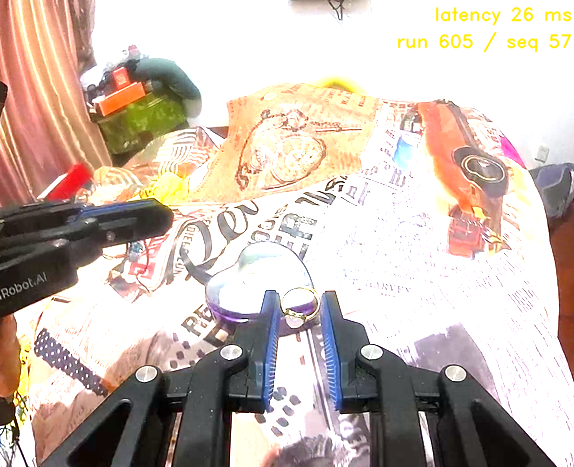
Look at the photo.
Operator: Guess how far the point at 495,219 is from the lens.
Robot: 41.8 cm.
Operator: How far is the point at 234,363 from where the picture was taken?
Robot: 7.2 cm.
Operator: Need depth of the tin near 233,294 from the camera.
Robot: 25.0 cm.
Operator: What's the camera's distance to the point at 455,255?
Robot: 26.5 cm.
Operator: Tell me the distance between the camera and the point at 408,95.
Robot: 116.5 cm.
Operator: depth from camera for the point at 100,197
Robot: 81.5 cm.
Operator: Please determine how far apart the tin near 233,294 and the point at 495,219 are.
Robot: 48.7 cm.
